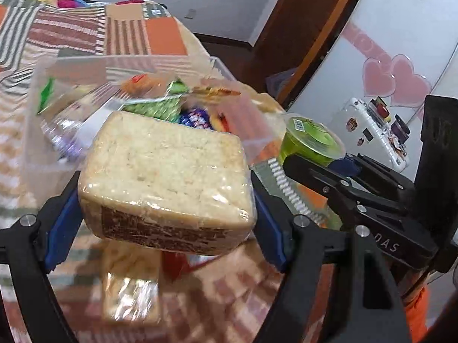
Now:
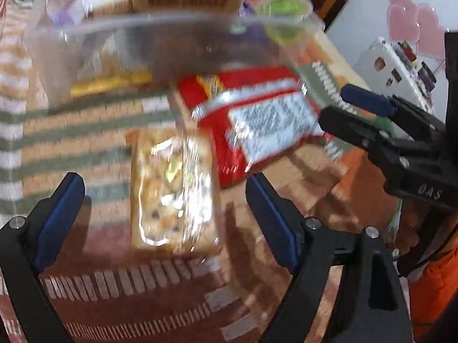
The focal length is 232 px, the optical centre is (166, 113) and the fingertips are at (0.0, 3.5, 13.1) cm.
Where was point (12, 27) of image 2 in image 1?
[2, 122]
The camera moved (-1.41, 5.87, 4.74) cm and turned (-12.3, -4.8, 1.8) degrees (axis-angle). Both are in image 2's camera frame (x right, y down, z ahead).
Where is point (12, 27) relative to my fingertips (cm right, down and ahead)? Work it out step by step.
In image 1: (2, 122)
Lens distortion: too large to triangulate
Estimated depth ≈ 19.9 cm
Right of the camera ≈ -16.8 cm
Down from the camera ≈ -9.3 cm
Offset = (right, down, depth) - fingertips = (-16.8, -9.3, 19.9) - (0.0, 3.5, 13.1) = (-16.8, -12.8, 6.8) cm
Would the fingertips close on that exact spot? no
